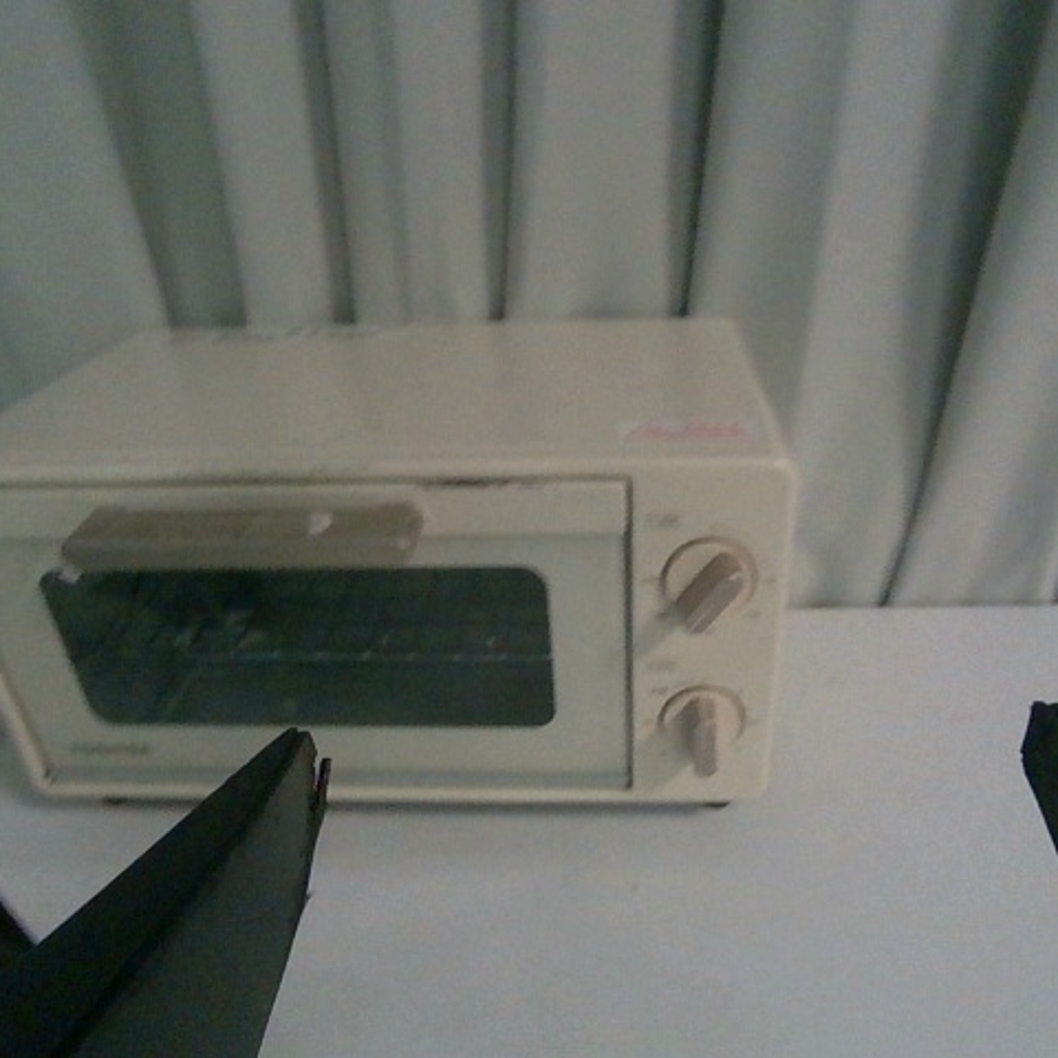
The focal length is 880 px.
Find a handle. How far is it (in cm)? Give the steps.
Location: (270, 538)
Edges: (64, 540), (417, 535)
Size in the image = sqrt((417 - 64)^2 + (540 - 535)^2) = 353 px
Actual size ≈ 13.5 cm
Depth = focal length * actual size / size in the image = 880 * 13.5 / 353 = 33.7 cm
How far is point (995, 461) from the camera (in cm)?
53.8
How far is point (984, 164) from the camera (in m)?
0.460
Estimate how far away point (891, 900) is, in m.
0.399
